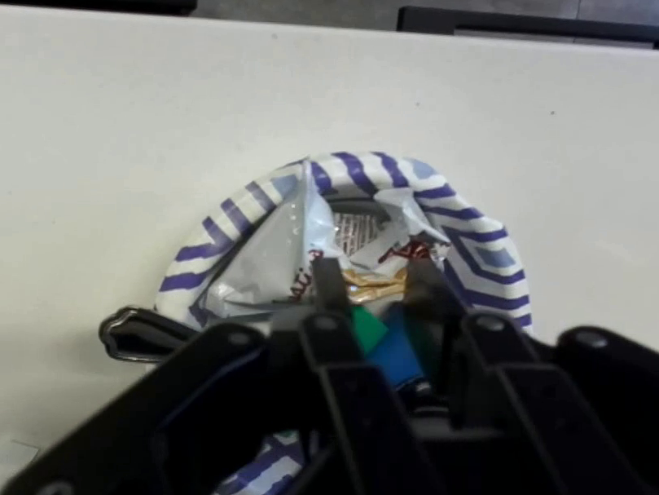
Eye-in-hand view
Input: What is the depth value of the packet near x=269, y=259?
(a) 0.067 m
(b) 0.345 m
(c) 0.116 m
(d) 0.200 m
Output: (d)
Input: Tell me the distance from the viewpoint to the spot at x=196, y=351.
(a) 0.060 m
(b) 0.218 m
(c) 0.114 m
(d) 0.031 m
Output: (c)
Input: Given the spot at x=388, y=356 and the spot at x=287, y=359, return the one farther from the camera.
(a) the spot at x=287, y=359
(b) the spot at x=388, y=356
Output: (b)
